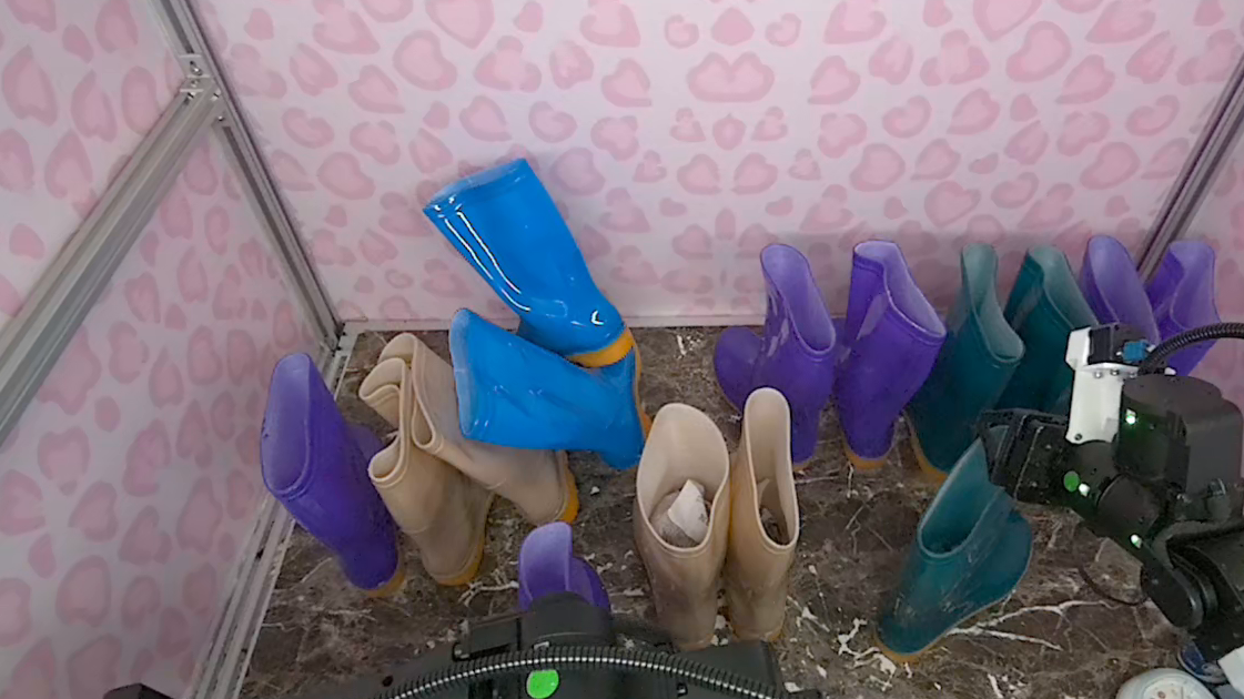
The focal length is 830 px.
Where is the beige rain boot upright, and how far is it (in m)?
(762, 533), 0.703 m
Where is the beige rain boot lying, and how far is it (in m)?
(685, 463), 0.834 m
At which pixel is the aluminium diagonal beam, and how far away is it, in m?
(161, 141), 0.864 m
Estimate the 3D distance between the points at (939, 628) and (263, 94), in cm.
99.2
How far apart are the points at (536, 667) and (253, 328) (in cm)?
89.6
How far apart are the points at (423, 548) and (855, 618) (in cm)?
48.4
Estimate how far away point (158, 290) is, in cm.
89.7
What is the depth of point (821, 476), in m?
1.057
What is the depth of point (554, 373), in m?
1.016
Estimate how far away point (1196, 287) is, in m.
0.943
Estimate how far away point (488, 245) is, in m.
1.007
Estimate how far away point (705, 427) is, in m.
0.781
